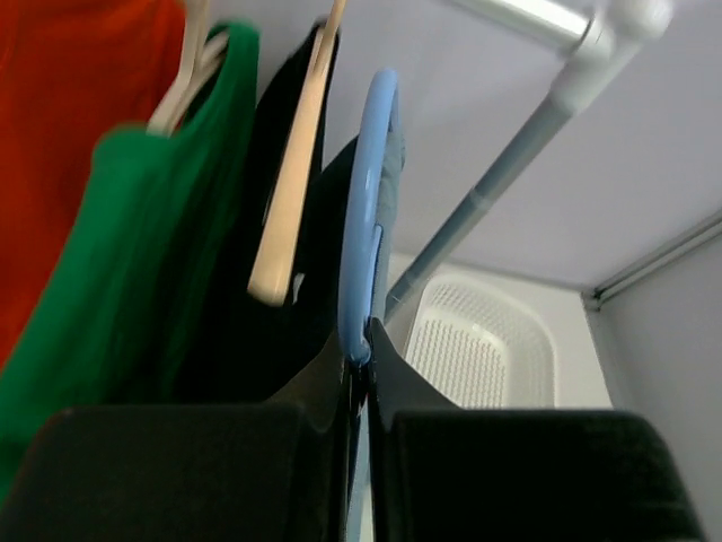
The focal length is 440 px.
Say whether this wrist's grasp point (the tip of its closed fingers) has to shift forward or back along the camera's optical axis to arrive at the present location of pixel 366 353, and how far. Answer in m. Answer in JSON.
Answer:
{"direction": "back", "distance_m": 0.040}

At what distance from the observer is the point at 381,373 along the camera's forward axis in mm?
96

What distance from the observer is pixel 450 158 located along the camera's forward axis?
62.1cm

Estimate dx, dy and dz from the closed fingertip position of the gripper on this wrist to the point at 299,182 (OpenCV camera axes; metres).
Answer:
(-0.029, -0.061, 0.057)

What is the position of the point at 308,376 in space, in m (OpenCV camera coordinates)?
(-0.012, 0.022, 0.094)

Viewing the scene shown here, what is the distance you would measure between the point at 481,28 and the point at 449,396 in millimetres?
496

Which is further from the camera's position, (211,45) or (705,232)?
(705,232)

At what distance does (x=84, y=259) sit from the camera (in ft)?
0.577

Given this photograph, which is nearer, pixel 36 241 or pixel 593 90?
pixel 593 90

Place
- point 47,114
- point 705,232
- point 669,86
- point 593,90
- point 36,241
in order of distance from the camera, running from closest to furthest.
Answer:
point 593,90 → point 47,114 → point 36,241 → point 669,86 → point 705,232

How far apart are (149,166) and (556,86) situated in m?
0.224

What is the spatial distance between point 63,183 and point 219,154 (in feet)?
0.552

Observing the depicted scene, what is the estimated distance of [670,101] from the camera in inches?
21.66

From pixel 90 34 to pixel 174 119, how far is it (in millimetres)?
159

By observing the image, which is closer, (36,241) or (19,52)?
(19,52)

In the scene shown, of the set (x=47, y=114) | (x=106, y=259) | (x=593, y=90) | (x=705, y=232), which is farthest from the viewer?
(x=705, y=232)

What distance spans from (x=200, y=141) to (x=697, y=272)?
881 mm

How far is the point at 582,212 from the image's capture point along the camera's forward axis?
73.7 centimetres

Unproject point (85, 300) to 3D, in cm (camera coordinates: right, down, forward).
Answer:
(-11.4, 1.1, 17.8)

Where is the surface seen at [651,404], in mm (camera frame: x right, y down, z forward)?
(542, 246, 824)

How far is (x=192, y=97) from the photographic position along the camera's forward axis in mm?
239

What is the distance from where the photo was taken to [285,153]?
0.701ft

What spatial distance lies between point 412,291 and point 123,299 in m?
0.294

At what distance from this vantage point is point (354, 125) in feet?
1.864

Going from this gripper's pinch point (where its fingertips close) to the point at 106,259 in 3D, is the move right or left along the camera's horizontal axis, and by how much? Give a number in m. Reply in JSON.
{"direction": "left", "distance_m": 0.108}

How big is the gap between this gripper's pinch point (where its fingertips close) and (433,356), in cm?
57.7

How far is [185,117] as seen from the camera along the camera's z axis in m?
0.249
